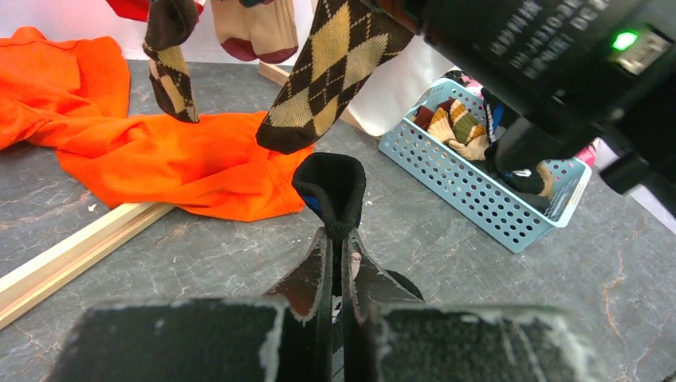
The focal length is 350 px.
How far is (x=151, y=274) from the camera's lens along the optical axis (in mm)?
342

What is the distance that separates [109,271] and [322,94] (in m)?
0.269

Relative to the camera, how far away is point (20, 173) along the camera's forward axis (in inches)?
14.93

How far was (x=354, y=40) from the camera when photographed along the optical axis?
0.841 ft

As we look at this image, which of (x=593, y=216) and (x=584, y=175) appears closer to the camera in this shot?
(x=584, y=175)

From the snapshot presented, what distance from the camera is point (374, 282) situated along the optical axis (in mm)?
86

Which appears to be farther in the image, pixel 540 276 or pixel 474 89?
pixel 474 89

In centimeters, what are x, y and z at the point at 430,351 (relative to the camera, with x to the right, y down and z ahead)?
(0.8, 1.4, 3.0)

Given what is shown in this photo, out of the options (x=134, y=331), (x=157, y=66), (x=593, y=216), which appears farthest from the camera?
(x=593, y=216)

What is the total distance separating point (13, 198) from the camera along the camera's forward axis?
0.358 m

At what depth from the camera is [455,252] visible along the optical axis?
0.467 metres

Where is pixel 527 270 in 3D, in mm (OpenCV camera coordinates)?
(258, 110, 480)

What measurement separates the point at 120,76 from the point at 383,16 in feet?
1.494

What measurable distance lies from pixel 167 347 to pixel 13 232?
1.423 feet

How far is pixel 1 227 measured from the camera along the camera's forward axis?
33.6cm

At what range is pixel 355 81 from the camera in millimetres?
289

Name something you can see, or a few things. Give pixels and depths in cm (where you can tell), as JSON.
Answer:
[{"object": "crumpled orange garment", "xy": [159, 159], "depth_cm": 35.6}, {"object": "pale blue perforated plastic basket", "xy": [478, 199], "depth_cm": 48.8}, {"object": "black sock", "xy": [333, 187]}]

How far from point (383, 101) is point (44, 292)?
34.4 centimetres
